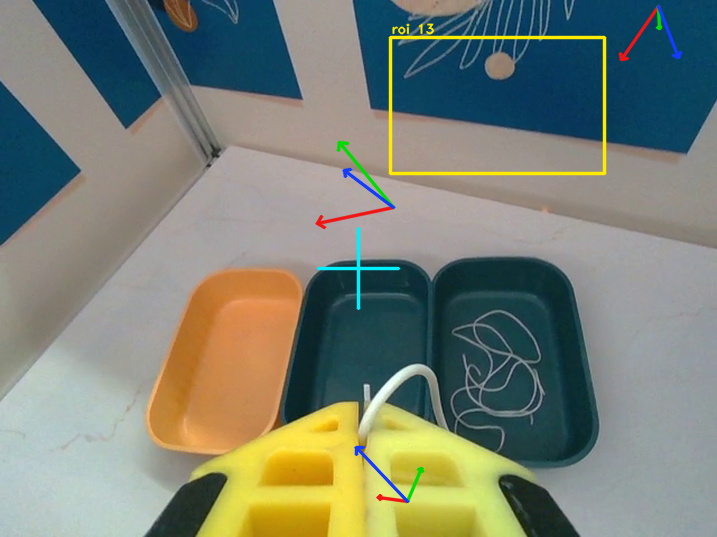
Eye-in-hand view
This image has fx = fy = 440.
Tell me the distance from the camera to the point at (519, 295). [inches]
about 22.7 inches
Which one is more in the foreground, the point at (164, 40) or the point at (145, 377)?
the point at (145, 377)
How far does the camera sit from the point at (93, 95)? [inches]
about 27.4 inches
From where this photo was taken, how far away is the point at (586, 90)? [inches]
about 20.0 inches
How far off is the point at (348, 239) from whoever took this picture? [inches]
about 27.3 inches
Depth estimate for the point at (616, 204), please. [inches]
about 24.0 inches
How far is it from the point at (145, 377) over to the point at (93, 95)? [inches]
about 17.9 inches
